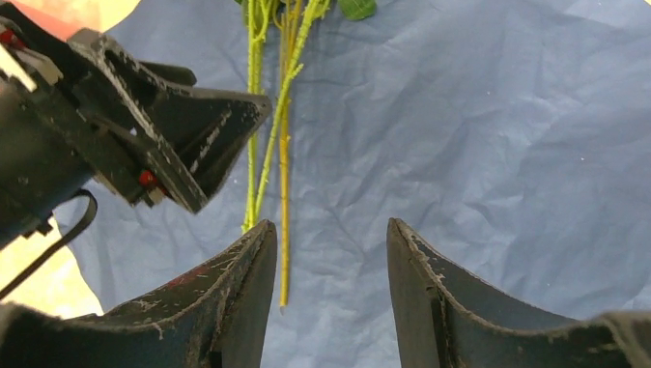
the spot at 72,135 / the spot at 617,145 distance (centimetres): 31.7
depth at the spot at 328,23 (centimetres): 37.1
closer one (the spot at 149,35, the spot at 72,135): spot at 72,135
camera-to-spot at 331,171 distance (centimetres): 35.2
the spot at 495,77 to the spot at 612,55 straight line (centimetres): 7.7
measured depth of the spot at 617,145 (centimetres): 26.8
